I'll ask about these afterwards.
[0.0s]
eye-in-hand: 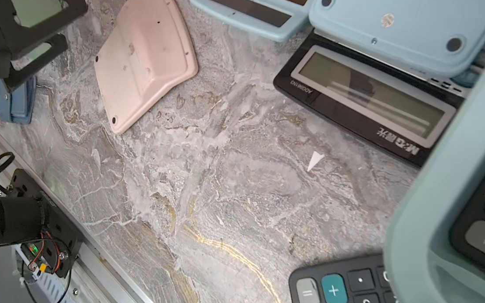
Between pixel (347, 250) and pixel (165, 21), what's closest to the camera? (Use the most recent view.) pixel (347, 250)
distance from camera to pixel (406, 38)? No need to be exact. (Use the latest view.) ~22 cm
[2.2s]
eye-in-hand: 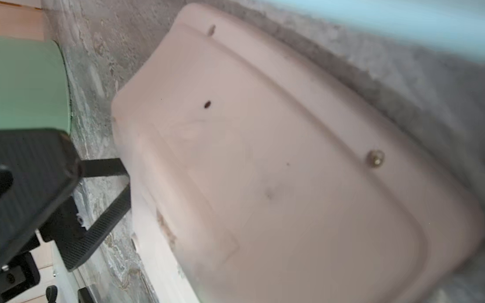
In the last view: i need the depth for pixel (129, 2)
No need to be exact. ~17 cm
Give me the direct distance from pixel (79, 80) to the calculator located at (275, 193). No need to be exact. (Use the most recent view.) ~25 cm
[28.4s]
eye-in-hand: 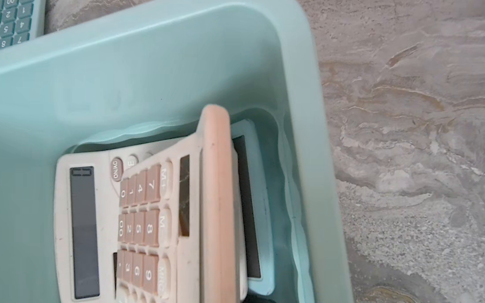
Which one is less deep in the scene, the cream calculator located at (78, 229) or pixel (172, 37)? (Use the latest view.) pixel (172, 37)
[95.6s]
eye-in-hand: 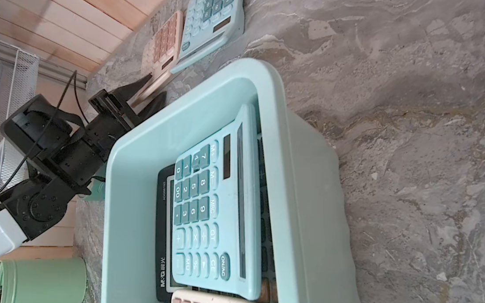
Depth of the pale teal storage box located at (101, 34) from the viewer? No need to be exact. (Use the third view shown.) ~14 cm
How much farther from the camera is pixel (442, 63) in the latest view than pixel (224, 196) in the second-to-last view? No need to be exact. 17 cm
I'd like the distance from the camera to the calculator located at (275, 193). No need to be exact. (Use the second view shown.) ~8 cm
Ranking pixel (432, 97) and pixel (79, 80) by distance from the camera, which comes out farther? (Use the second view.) pixel (79, 80)
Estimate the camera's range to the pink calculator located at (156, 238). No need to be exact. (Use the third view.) ~14 cm
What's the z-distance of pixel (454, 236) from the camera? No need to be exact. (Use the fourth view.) ~23 cm
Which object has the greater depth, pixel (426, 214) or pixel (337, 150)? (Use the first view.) pixel (337, 150)
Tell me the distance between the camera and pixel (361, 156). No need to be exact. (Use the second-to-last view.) ~24 cm
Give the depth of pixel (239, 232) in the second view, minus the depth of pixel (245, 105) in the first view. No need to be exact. -24 cm
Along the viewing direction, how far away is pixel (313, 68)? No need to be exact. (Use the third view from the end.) ~9 cm
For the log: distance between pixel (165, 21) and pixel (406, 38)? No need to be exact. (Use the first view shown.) ~25 cm
